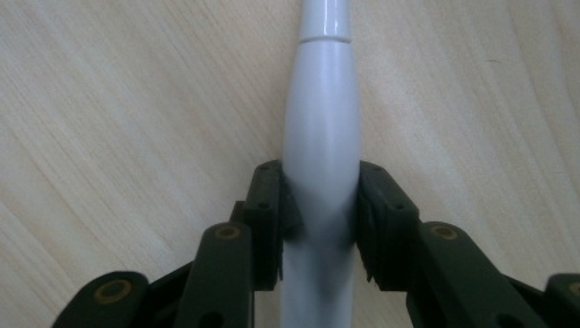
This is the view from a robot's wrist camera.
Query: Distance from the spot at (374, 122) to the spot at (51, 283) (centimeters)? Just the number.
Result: 14.6
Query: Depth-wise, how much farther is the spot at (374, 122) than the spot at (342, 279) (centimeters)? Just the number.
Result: 2.3
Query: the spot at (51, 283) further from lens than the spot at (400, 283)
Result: yes
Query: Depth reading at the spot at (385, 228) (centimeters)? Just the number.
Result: 7.1
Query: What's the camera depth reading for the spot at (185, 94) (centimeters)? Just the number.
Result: 10.7
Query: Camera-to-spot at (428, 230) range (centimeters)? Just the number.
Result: 6.9
